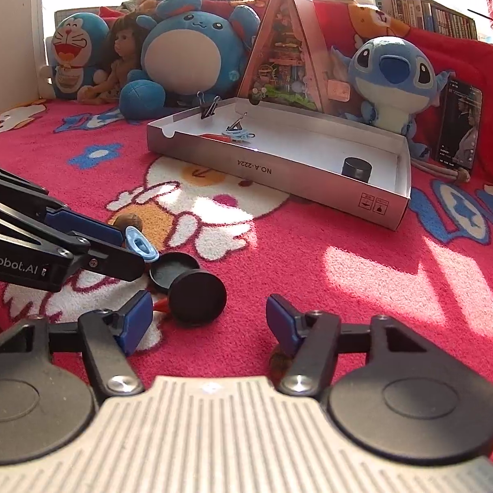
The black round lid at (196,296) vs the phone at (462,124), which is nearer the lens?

The black round lid.

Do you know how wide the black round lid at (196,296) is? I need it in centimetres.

Approx. 3.1 cm.

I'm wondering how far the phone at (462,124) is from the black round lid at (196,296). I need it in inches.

Approx. 20.4 in.

